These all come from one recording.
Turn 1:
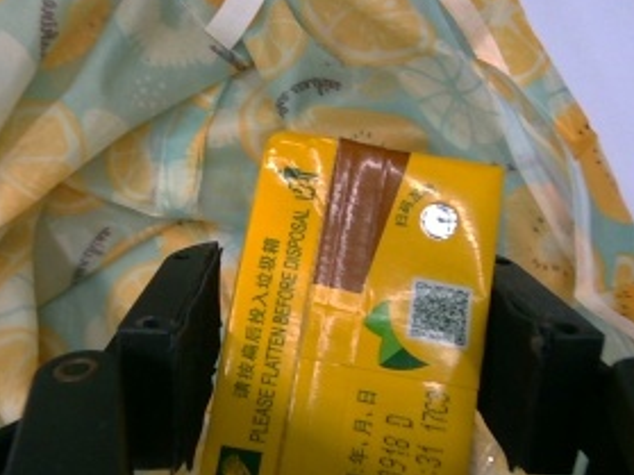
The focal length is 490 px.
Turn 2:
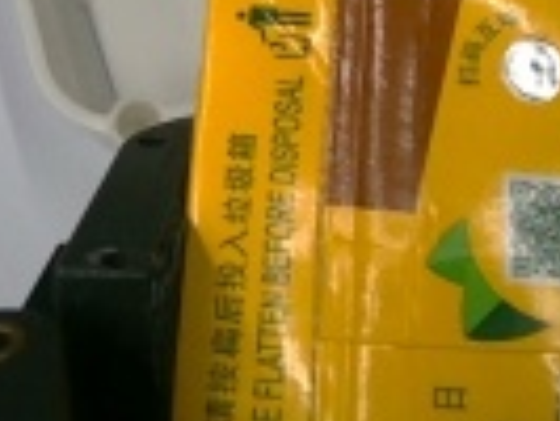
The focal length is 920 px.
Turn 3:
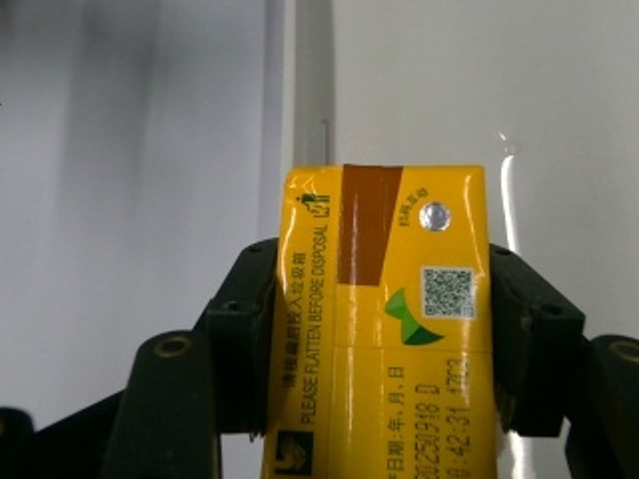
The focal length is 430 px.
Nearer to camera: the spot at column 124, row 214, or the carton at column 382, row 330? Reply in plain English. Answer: In the comparison between the spot at column 124, row 214 and the carton at column 382, row 330, the closer to the camera is the carton at column 382, row 330.
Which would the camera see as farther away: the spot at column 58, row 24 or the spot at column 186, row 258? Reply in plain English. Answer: Of the spot at column 58, row 24 and the spot at column 186, row 258, the camera is farther from the spot at column 58, row 24.
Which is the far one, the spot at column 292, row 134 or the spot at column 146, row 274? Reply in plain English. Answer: In terms of distance to the camera, between the spot at column 292, row 134 and the spot at column 146, row 274 the larger belongs to the spot at column 146, row 274.
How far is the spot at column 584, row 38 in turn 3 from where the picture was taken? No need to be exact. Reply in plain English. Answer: The camera is separated from the spot at column 584, row 38 in turn 3 by 8 inches.
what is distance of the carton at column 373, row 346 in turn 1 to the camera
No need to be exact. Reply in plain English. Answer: Measured from the camera, the carton at column 373, row 346 in turn 1 is 3 inches away.
